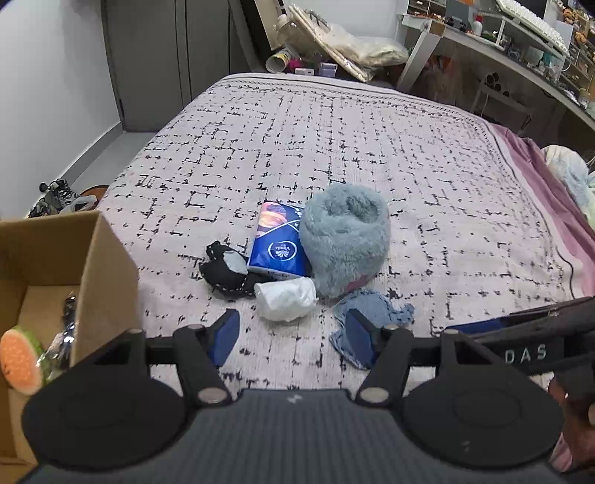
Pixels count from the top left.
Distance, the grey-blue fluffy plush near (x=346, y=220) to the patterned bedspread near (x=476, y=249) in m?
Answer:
About 0.151 m.
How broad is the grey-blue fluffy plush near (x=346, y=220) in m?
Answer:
About 0.073 m.
